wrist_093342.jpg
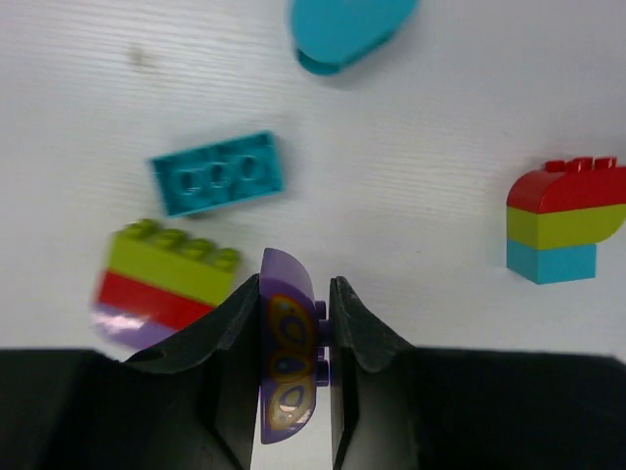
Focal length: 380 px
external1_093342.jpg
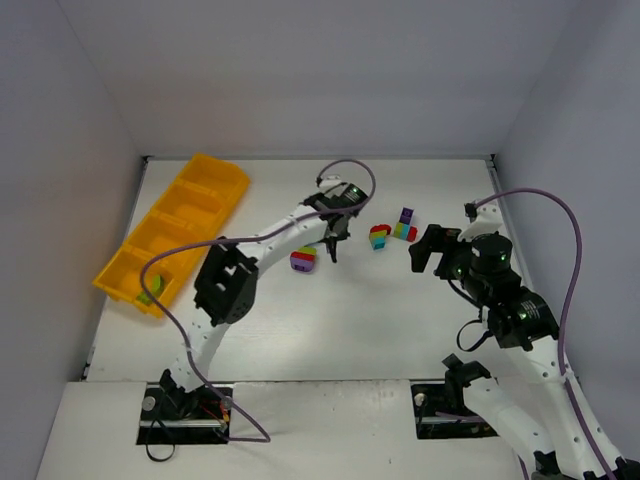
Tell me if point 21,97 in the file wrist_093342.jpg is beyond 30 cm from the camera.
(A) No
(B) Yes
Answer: (A)
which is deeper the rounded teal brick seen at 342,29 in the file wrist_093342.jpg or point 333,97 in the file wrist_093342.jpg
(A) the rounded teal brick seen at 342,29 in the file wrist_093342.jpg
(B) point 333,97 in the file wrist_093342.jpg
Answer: (B)
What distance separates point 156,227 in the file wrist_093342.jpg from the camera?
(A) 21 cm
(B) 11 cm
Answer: (A)
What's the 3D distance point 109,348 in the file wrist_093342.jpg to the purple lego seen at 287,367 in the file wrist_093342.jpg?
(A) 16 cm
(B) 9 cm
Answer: (A)
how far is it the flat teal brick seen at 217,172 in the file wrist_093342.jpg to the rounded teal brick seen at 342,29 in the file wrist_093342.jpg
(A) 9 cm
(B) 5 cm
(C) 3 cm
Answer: (A)
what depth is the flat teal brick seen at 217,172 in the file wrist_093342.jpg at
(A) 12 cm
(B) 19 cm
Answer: (B)
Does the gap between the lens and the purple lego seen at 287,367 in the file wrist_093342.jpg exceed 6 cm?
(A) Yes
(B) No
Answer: (A)
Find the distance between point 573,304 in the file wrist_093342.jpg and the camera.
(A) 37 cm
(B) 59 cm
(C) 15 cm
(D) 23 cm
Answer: (D)
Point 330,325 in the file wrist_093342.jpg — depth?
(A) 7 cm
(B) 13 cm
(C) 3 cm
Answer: (B)
